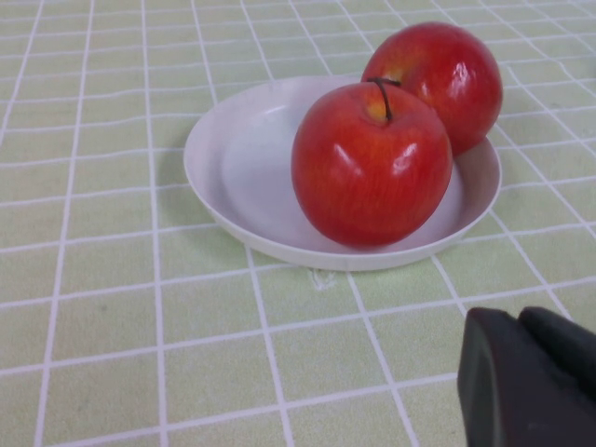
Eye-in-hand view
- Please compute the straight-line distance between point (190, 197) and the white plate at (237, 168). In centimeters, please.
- Roughly 3.8 cm
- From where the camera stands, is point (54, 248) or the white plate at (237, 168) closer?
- Point (54, 248)
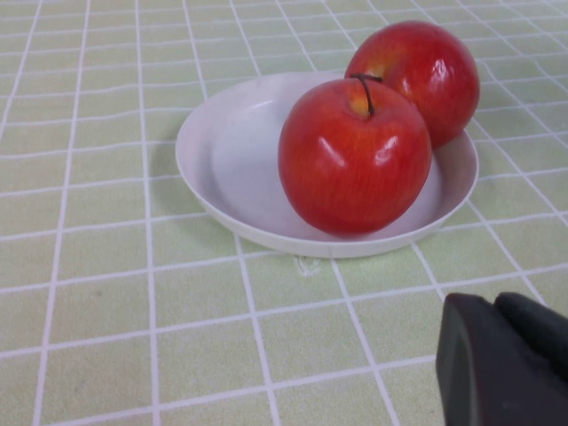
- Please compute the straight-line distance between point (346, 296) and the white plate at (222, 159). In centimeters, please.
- Roughly 13.4 cm
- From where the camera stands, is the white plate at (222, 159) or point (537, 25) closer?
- The white plate at (222, 159)
